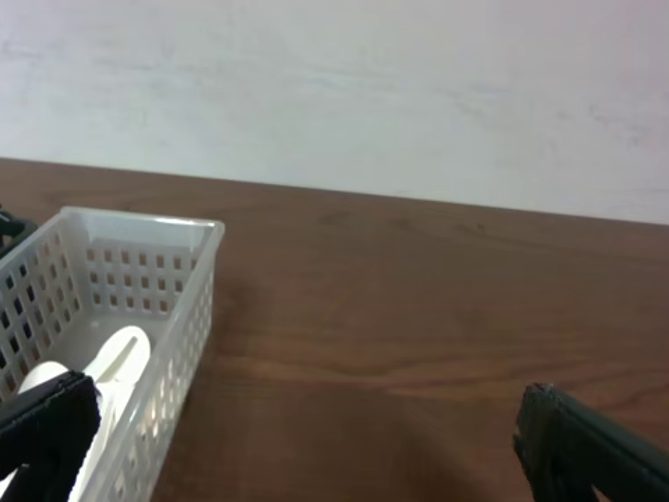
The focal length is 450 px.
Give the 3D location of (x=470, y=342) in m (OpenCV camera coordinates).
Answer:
(0.113, 0.076, 0.387)

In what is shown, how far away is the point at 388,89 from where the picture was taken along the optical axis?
0.555 metres

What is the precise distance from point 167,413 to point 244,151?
412 mm

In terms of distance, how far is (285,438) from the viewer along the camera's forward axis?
28.7 cm

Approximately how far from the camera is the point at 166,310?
0.352m

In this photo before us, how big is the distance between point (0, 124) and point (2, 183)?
0.316 feet

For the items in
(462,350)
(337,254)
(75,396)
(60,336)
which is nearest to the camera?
(75,396)

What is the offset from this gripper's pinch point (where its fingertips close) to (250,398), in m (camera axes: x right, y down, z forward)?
(-0.052, 0.067, 0.216)

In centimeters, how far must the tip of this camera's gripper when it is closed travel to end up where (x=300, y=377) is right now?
24.5

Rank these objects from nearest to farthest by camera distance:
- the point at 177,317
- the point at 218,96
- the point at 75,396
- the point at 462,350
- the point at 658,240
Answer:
the point at 75,396
the point at 177,317
the point at 462,350
the point at 218,96
the point at 658,240

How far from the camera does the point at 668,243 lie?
1.942 feet

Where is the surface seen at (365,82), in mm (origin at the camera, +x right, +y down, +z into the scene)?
(37, -204, 551)

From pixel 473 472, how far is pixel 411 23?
0.457 m

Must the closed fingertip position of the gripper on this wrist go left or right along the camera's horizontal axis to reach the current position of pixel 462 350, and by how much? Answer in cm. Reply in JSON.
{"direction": "right", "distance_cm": 11.0}

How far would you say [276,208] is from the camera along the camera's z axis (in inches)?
22.26

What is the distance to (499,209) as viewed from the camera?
630mm

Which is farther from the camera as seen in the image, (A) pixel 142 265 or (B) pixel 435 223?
(B) pixel 435 223

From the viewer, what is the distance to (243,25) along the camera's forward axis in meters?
0.516

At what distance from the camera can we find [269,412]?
30.3 centimetres

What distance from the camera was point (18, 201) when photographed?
51.1cm

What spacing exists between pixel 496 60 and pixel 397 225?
222 mm

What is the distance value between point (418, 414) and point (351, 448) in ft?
0.185

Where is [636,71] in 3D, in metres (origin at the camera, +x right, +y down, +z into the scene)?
(0.348, -0.208, 0.543)

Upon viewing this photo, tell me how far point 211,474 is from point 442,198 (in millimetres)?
476

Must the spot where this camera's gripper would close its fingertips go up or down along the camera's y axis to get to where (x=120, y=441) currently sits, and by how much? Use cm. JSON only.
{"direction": "down", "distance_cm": 4.2}

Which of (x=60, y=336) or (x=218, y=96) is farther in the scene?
(x=218, y=96)

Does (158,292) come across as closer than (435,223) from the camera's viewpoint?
Yes
